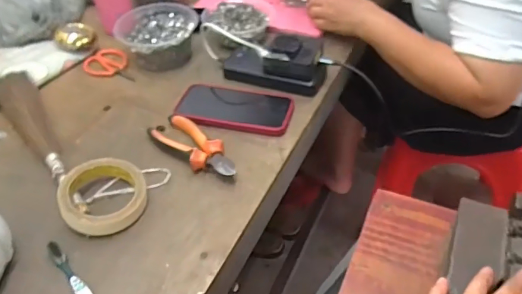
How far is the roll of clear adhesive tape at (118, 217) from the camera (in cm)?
53.1
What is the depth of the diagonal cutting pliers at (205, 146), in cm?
59.1
